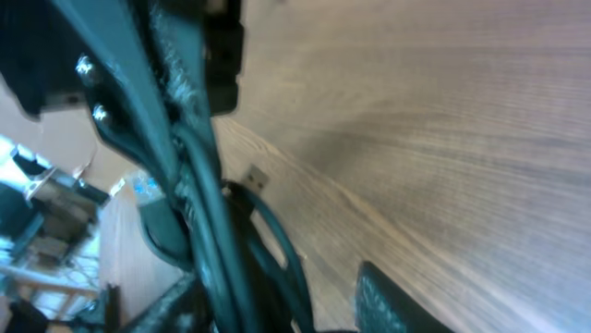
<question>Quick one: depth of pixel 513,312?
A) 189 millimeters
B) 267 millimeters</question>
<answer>A</answer>
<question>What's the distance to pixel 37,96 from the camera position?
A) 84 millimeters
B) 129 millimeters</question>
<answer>B</answer>
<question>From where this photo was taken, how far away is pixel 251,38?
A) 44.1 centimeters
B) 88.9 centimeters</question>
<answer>B</answer>
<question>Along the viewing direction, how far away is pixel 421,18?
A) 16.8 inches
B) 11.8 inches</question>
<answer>A</answer>
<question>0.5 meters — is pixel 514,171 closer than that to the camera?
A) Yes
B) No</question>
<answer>A</answer>
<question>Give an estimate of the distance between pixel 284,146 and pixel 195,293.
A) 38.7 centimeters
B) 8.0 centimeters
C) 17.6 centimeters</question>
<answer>A</answer>
